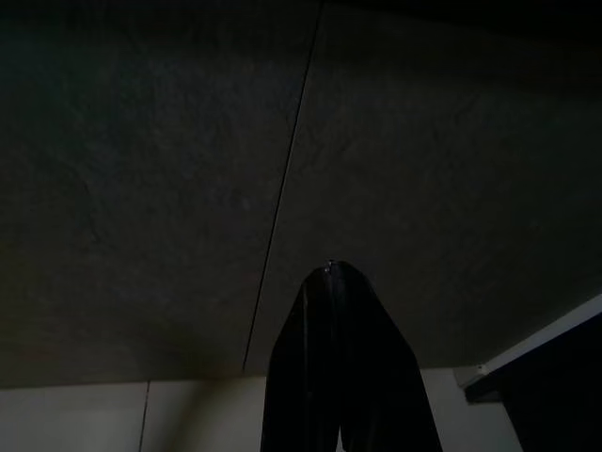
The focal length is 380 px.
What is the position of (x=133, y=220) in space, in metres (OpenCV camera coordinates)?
(-0.159, 0.004, 0.352)

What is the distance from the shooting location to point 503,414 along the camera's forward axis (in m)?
0.895

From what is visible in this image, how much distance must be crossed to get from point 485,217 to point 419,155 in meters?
0.138

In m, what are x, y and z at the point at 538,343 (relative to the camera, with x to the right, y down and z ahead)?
(0.456, 0.245, 0.728)

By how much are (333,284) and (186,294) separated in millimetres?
417

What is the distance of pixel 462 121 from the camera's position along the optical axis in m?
0.302

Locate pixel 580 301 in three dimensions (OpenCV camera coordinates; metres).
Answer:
(0.467, 0.144, 0.634)

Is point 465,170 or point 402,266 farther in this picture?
point 402,266

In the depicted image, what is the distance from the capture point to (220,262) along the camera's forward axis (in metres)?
0.421

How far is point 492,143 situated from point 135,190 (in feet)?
1.013

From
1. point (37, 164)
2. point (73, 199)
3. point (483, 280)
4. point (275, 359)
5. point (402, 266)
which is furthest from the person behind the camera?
point (483, 280)

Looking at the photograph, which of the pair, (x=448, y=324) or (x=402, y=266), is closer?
(x=402, y=266)

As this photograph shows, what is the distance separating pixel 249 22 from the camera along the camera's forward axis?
226 mm

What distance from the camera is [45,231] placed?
1.149ft

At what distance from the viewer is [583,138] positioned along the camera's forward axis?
334mm

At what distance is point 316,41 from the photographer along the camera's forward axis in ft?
0.783

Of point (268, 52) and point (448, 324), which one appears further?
point (448, 324)

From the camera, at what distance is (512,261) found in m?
0.491

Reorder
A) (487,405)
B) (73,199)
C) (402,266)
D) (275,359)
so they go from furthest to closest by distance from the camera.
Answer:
(487,405)
(402,266)
(73,199)
(275,359)

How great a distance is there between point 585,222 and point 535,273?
114 millimetres

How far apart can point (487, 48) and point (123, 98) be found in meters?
0.249

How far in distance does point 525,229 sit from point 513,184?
94 mm

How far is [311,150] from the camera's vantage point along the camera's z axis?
310mm
